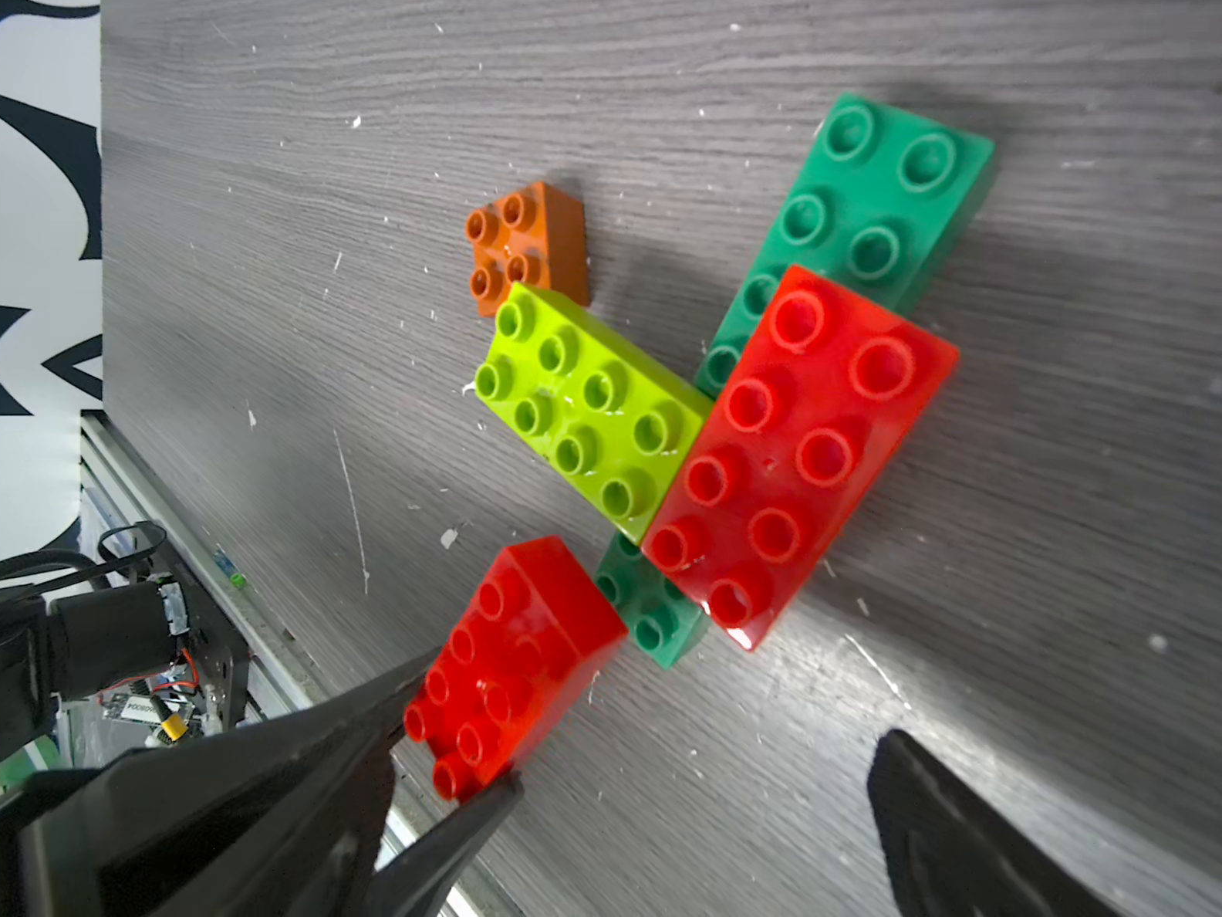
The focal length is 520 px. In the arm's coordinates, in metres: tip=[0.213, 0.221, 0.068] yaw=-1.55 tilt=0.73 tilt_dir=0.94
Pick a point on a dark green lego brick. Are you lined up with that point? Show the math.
Dark green lego brick: at (664, 619)
Going straight down, the gripper lands at: (766, 647)
Error right in the picture ~ -0.016 m
Error up in the picture ~ 0.011 m
Picture right, in the arm's axes = (cos(yaw), sin(yaw)) = (cos(-1.55), sin(-1.55)) = (0.021, -1.000)
Picture up, in the arm's axes = (-sin(yaw), cos(yaw)) = (1.000, 0.021)
Move = error right * picture right + error up * picture up = -0.016 * (0.021, -1.000) + 0.011 * (1.000, 0.021) = (0.011, 0.016) m
Goal = tip + move = (0.213, 0.221) + (0.011, 0.016) = (0.224, 0.237) m
Distance to move = sqrt(0.011**2 + 0.016**2) = 0.019 m
Lined up (within 0.02 m)? 0.019 < 0.02, so yes
